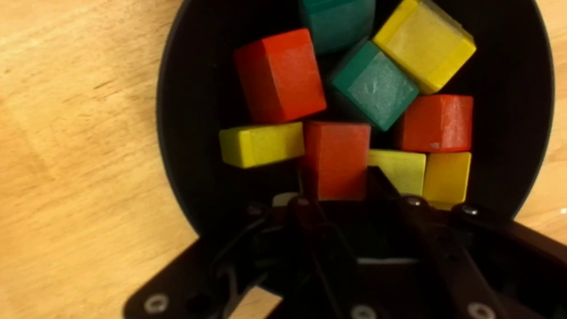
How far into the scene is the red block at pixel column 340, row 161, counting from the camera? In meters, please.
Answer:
About 0.155 m
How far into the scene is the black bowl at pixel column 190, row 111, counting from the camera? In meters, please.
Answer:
About 0.150 m
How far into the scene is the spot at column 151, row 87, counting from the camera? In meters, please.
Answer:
About 0.184 m
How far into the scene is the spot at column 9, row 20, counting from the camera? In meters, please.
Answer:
About 0.170 m
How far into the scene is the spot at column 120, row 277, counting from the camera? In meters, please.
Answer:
About 0.201 m
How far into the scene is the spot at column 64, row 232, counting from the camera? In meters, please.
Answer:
About 0.192 m
